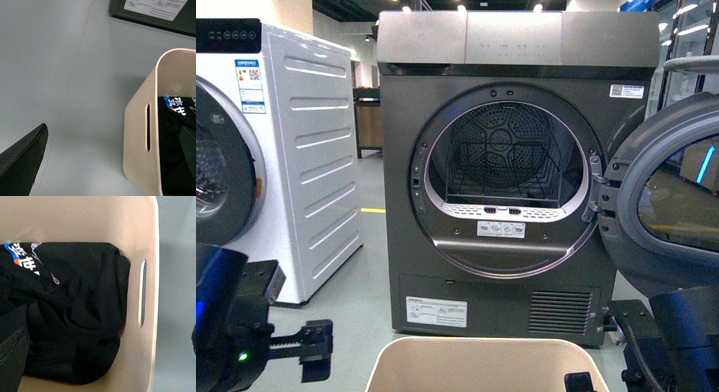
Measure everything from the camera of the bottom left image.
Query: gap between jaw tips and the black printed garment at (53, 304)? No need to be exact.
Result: 263 mm from the fingertips.
